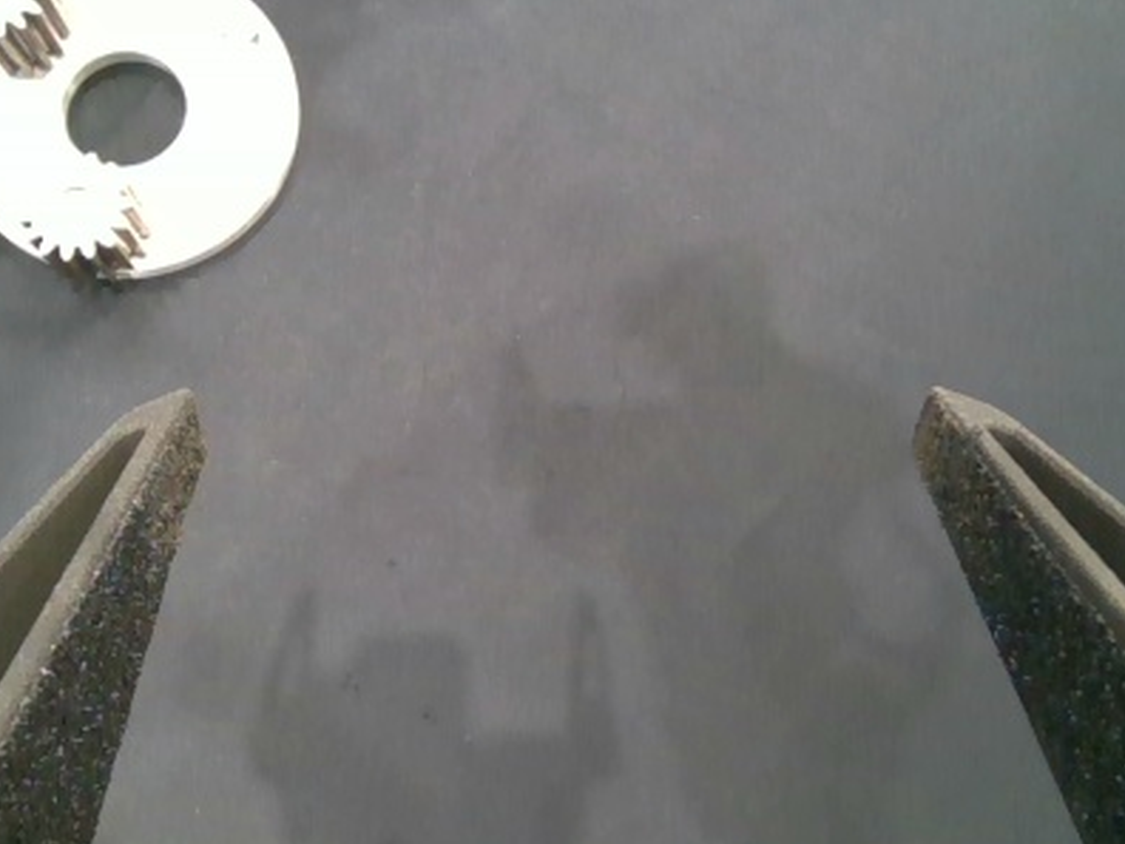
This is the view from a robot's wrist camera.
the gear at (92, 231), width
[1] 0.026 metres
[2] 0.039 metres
[2] 0.039 metres

